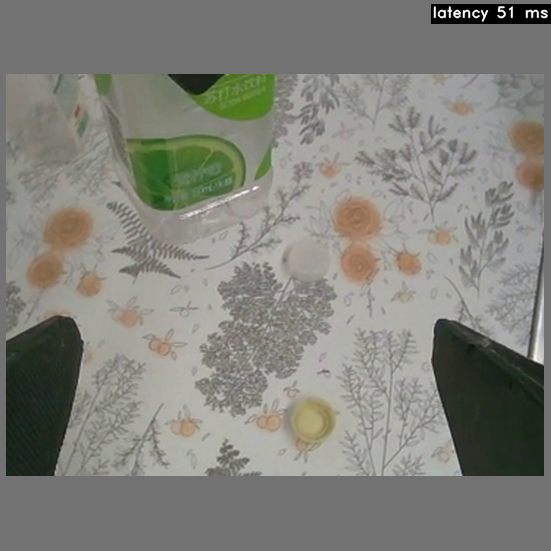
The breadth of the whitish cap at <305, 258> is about 38 mm.
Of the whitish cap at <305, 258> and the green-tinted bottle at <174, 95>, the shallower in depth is the green-tinted bottle.
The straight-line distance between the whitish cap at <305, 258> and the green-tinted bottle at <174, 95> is 284 mm.
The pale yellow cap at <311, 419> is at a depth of 403 mm.
